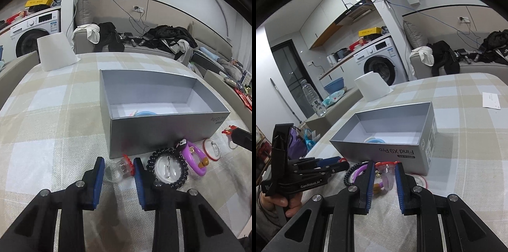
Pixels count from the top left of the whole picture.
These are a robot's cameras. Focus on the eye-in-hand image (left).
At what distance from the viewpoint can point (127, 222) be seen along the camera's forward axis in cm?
8.6

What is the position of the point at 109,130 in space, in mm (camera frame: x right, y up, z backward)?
(-14, -4, -100)

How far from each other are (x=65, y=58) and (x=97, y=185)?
37.5cm

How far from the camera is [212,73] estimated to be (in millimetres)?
384

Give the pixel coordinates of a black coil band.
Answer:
(184, 169)

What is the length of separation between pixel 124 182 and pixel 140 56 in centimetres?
49.0

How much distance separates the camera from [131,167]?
0.369ft

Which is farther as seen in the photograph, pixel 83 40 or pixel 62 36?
pixel 83 40

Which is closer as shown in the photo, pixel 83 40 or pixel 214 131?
pixel 214 131

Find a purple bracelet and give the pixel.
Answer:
[195,159]

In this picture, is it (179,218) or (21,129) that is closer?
(179,218)

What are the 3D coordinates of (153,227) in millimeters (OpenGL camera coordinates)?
(30, -99, -84)

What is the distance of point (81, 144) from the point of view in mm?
139

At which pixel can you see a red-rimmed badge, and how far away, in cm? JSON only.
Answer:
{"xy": [212, 152], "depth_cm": 15.6}

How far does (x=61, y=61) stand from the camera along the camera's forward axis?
0.290 m

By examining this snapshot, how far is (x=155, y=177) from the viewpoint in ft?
0.393

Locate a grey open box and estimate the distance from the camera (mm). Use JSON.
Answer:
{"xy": [166, 134], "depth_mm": 121}

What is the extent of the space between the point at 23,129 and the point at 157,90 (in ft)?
0.758

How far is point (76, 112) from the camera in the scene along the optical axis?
0.573 ft

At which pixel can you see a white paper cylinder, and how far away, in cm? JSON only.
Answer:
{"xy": [56, 51], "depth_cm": 25.9}

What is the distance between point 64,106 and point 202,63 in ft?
7.178

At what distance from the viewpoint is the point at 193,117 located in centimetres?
11.2
